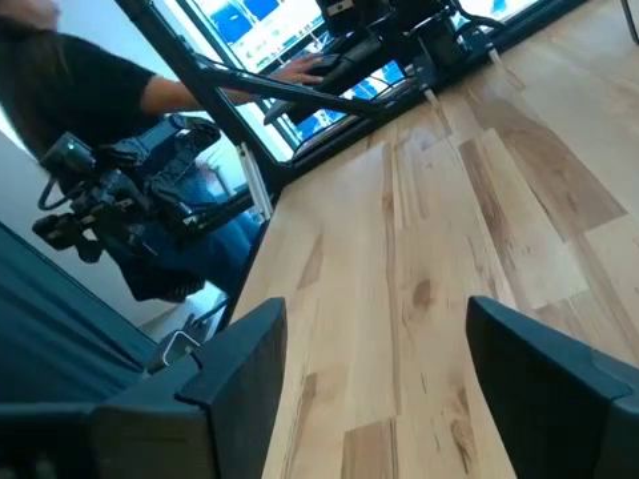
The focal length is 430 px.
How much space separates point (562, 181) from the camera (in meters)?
0.34

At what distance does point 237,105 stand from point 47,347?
5.257ft

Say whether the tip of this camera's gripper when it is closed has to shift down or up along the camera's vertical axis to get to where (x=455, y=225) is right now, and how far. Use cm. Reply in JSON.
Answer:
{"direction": "up", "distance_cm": 3.1}

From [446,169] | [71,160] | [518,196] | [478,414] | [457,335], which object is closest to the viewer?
[478,414]

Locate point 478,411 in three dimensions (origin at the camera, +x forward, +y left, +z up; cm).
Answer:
(23.9, -9.1, -9.8)

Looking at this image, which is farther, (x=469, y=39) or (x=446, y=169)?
(x=469, y=39)

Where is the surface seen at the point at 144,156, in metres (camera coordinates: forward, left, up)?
(0.845, 0.336, 0.160)

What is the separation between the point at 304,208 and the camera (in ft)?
2.14

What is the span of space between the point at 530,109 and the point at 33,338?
6.556 ft

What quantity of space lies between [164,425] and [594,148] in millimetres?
395

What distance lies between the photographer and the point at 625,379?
0.06 meters

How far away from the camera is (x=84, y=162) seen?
77.7 cm

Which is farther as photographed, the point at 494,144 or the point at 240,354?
the point at 494,144

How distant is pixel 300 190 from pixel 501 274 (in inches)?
18.31

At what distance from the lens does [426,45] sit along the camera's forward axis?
655mm

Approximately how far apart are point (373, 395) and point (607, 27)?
1.655 feet

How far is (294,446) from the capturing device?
0.31 m

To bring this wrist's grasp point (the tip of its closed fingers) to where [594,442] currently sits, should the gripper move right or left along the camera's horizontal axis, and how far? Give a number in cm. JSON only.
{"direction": "right", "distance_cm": 2.3}

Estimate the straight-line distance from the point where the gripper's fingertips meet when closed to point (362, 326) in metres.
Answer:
0.26

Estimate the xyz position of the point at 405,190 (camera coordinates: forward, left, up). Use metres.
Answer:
(0.495, -0.100, 0.056)

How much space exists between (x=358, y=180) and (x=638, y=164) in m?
0.35

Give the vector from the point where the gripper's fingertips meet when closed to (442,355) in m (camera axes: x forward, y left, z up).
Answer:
(0.177, -0.066, -0.060)

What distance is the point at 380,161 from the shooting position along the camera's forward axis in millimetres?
607

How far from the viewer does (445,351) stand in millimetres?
287

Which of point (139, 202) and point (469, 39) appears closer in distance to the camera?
point (469, 39)

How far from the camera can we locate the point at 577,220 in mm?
298

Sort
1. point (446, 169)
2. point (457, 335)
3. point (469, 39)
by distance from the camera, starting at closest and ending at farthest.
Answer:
point (457, 335)
point (446, 169)
point (469, 39)
